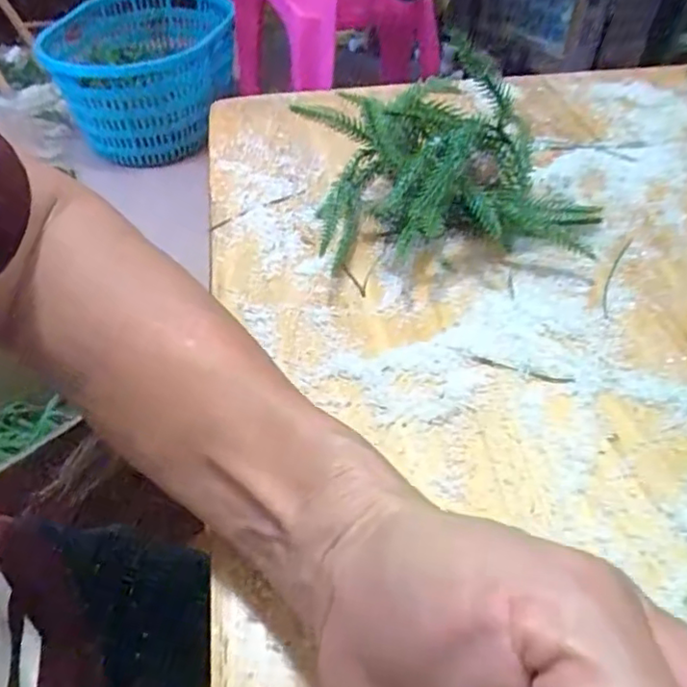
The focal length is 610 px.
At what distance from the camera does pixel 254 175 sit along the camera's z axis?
1.328 feet

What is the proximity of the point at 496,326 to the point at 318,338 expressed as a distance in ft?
0.297

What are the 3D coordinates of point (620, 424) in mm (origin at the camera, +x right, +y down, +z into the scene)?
(122, 36, 270)

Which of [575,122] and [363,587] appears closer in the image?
[363,587]

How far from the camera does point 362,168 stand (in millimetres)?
371

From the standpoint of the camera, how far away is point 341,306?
32.4cm

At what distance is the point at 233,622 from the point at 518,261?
236 mm

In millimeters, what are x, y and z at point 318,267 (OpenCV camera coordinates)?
(-14, -43, 343)

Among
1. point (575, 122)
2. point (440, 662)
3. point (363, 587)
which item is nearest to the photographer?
point (440, 662)

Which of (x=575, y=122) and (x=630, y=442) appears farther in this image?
(x=575, y=122)

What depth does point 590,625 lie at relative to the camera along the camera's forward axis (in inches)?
4.02

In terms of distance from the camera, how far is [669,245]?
353 mm

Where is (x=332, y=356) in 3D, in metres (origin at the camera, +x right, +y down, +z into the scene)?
(-0.005, 0.006, 0.297)

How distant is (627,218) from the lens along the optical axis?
0.368 meters

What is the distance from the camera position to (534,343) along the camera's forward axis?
0.298m

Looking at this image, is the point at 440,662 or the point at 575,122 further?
the point at 575,122

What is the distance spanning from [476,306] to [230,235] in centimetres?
15.2

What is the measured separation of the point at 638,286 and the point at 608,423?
9.8 centimetres

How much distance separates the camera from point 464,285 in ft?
1.092

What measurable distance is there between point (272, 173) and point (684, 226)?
0.258 metres

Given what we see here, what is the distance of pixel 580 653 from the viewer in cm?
9.8

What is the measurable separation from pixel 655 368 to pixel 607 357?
2.1 centimetres

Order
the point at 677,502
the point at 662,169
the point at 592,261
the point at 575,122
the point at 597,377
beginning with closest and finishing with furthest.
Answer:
the point at 677,502, the point at 597,377, the point at 592,261, the point at 662,169, the point at 575,122
